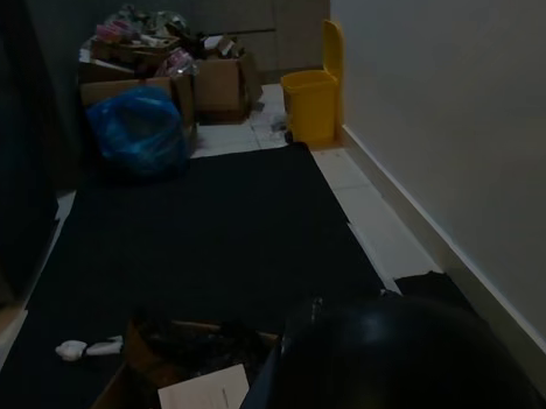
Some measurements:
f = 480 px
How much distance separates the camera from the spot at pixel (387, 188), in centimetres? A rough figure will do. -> 141 centimetres
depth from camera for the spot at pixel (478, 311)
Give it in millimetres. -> 970 millimetres
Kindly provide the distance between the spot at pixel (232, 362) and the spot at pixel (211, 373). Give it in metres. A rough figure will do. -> 0.03 metres
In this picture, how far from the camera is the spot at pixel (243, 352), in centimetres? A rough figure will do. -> 73 centimetres
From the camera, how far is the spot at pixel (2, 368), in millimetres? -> 981 millimetres
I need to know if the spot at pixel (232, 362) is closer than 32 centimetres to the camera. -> no
